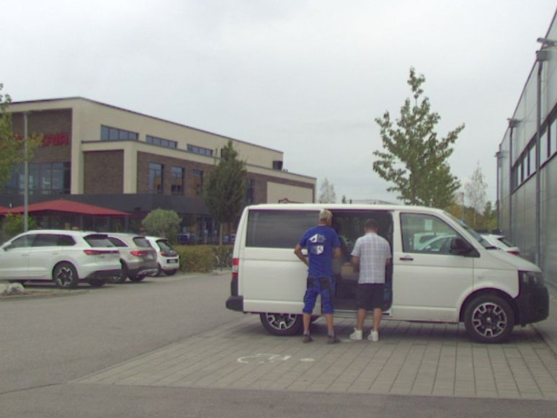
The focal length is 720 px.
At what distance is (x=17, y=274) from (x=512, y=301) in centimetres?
1552

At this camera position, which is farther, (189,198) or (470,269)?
(189,198)

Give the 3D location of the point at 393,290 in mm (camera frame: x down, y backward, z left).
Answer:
(1183, -10716, -1726)

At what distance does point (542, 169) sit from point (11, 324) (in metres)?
14.2

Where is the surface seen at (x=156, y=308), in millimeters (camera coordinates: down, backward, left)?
(2079, -15341, 2599)

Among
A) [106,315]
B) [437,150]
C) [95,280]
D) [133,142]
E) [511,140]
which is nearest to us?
[106,315]

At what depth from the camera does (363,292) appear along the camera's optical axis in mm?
10255

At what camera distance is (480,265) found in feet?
32.9

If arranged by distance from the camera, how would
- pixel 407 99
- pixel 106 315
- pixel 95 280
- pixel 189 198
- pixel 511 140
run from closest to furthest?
pixel 106 315
pixel 407 99
pixel 95 280
pixel 511 140
pixel 189 198

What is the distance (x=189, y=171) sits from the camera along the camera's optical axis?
46680 mm

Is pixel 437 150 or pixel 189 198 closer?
pixel 437 150

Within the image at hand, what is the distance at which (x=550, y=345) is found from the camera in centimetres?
988

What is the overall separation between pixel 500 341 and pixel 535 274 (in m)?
1.05

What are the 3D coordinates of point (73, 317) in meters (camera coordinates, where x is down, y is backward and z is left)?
(2.02, -13.72, 3.91)

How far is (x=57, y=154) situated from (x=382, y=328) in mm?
36604

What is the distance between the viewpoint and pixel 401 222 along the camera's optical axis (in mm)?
11884

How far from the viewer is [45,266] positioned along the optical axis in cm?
2092

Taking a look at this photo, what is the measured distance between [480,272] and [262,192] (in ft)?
154

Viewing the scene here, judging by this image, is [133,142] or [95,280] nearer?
[95,280]

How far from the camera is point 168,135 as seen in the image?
51046 mm

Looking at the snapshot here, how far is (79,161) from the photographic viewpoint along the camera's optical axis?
139 feet

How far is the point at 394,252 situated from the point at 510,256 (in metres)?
1.60

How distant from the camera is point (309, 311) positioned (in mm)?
9951
